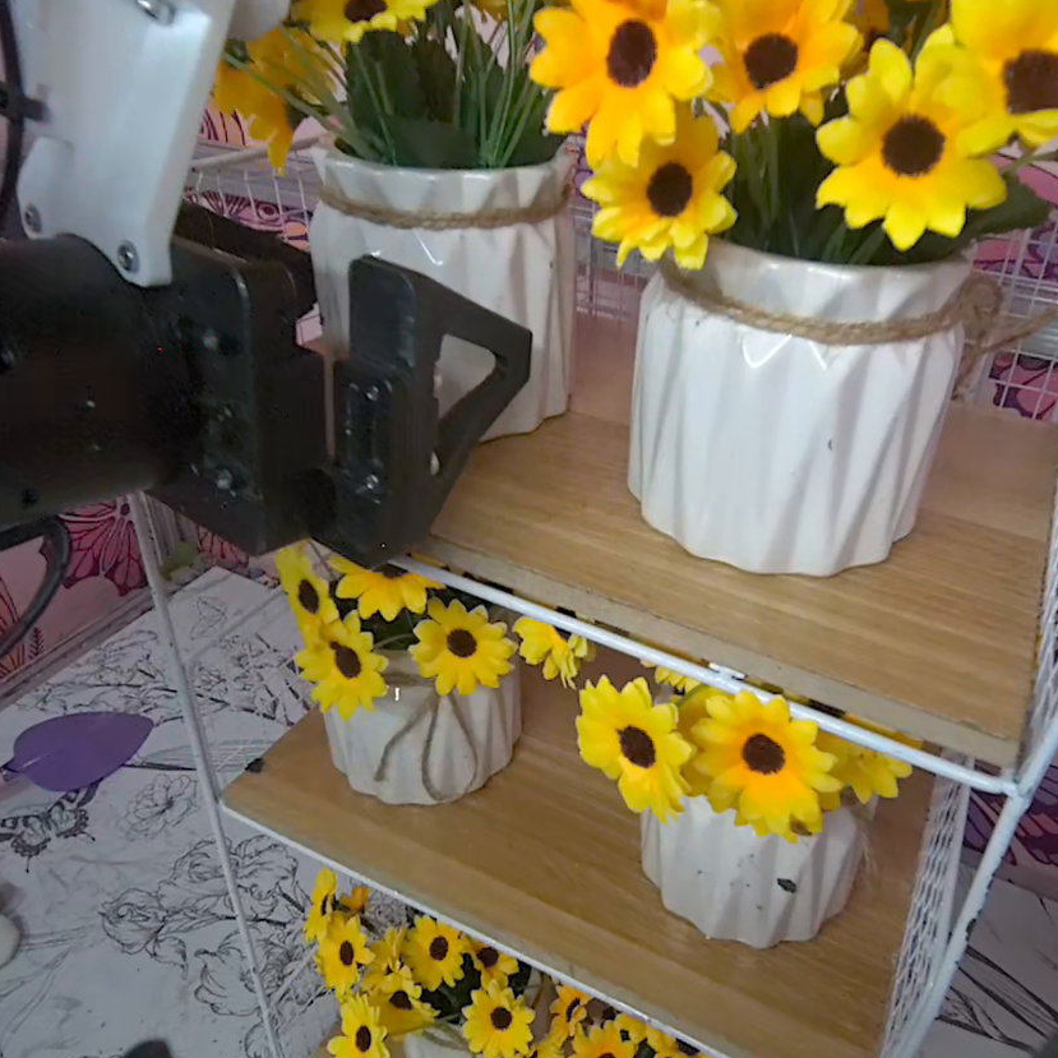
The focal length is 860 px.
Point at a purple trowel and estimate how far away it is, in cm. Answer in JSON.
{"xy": [69, 749], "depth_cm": 71.5}
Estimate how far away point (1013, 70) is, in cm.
15.2
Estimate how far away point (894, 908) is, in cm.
34.7
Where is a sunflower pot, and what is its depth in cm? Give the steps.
Pixel: (784, 440)
Endpoints: (783, 572), (807, 262)
Apparent size = sqrt((807 - 783)^2 + (572 - 262)^2) = 311 px
Physical size: about 7.6 cm
Distance = focal length * physical size / apparent size = 860 * 7.6 / 311 = 21.0 cm
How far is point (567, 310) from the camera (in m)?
0.30
